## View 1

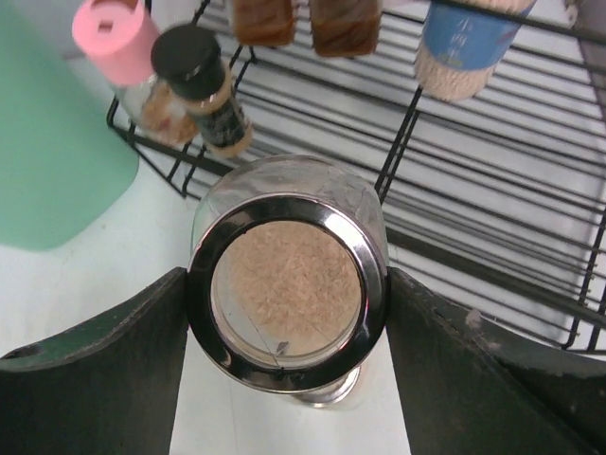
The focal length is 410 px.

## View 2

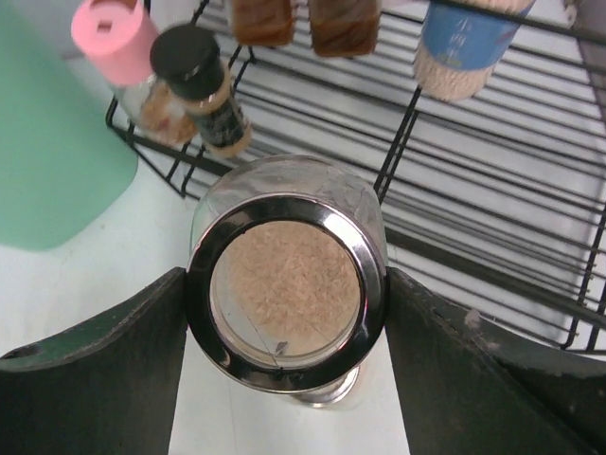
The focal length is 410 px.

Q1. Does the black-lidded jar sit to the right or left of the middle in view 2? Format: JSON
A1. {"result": "left"}

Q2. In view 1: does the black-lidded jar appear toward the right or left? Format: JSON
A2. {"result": "left"}

